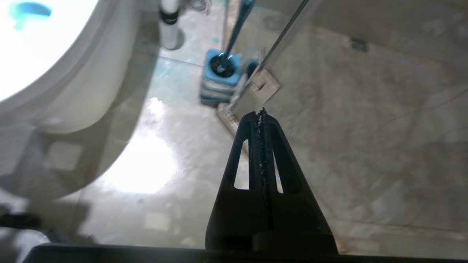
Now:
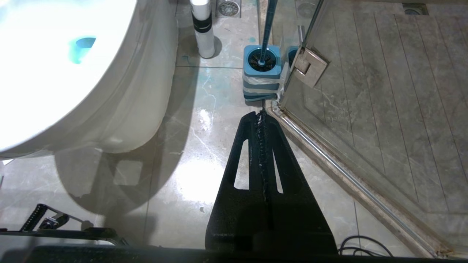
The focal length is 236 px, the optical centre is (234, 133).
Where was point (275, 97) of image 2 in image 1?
[229, 102]
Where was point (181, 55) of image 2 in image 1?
[141, 40]
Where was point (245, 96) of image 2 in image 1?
[202, 96]
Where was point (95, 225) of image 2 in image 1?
[16, 208]
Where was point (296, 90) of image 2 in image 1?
[249, 100]
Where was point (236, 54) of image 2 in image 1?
[198, 51]
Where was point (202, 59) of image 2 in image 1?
[162, 49]
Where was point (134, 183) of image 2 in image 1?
[69, 168]
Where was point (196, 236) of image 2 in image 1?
[132, 227]
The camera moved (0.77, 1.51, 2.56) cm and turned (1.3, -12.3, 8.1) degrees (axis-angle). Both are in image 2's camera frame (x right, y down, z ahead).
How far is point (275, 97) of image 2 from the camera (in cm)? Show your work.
In image 1: (229, 102)
Lens distortion: small
Corrected for the turn = (229, 102) rotated by (-1.3, 12.3, -8.1) degrees = (276, 104)
Shift in y = 104 - 97 = 7 px, too small to triangulate
Estimated depth ≈ 73.9 cm
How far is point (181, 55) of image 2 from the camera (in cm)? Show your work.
In image 1: (141, 40)
Lens distortion: small
Corrected for the turn = (141, 40) rotated by (-1.3, 12.3, -8.1) degrees = (185, 61)
Shift in y = 61 - 55 = 6 px, too small to triangulate
Estimated depth ≈ 84.2 cm
